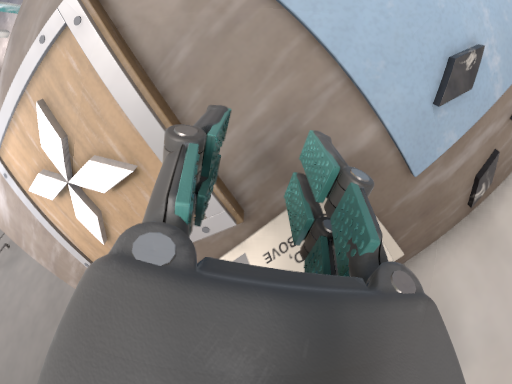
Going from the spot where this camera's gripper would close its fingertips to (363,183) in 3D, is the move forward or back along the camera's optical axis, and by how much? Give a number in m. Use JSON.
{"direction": "back", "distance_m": 0.041}

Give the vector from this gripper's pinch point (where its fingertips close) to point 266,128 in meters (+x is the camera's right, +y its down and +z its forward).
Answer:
(0.006, -0.040, 0.061)

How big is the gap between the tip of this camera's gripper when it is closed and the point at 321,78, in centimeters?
9.7

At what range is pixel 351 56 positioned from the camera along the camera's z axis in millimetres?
144

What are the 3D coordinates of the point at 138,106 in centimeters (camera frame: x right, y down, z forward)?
(-8.9, -6.4, 15.3)

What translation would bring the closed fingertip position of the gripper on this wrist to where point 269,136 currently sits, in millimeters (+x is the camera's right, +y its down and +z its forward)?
(9, -34, 65)

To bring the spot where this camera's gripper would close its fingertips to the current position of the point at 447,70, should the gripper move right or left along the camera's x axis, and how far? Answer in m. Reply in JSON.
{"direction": "right", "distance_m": 0.163}

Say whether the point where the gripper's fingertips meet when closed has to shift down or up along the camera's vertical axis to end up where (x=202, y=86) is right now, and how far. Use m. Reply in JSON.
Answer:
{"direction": "up", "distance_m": 0.071}

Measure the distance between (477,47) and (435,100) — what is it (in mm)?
76

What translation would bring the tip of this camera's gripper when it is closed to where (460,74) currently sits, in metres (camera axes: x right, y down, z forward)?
(0.175, -0.090, 0.001)

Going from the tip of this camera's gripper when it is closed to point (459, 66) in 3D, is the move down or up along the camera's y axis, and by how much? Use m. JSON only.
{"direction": "up", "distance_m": 0.095}

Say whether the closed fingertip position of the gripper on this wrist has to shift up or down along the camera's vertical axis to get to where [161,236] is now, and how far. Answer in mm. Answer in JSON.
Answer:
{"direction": "down", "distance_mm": 21}

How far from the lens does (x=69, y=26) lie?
0.109m

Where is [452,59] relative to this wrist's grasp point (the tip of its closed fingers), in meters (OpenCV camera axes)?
(0.165, -0.101, -0.002)

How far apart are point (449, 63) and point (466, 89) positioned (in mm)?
30

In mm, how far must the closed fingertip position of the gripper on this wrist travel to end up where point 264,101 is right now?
76

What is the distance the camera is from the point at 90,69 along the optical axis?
13.7cm

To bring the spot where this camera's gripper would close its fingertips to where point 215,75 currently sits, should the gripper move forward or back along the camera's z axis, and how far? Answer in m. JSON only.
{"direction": "forward", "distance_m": 0.035}

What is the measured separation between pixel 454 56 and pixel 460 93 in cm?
3.4

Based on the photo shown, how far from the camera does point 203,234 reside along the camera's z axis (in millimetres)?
226
